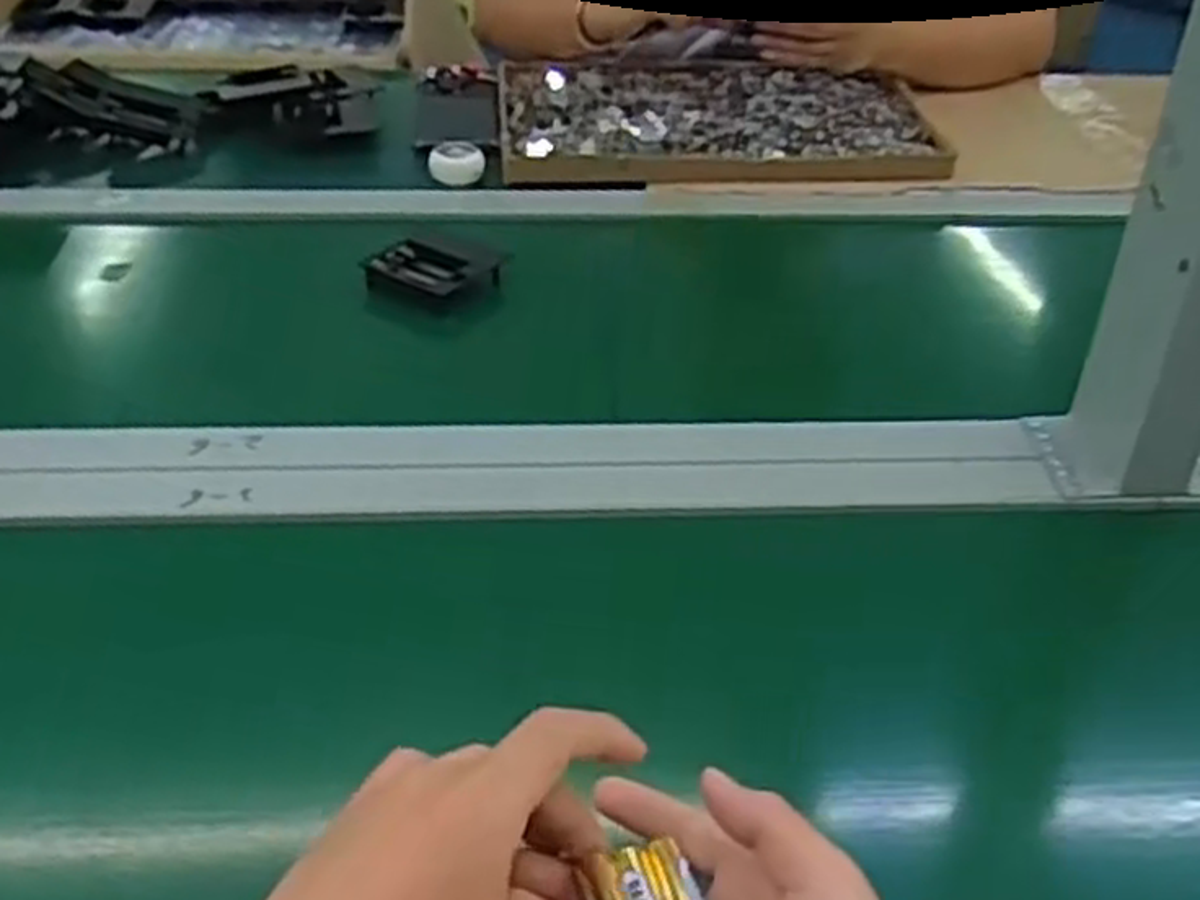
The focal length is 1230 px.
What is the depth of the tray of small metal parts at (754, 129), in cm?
113.3
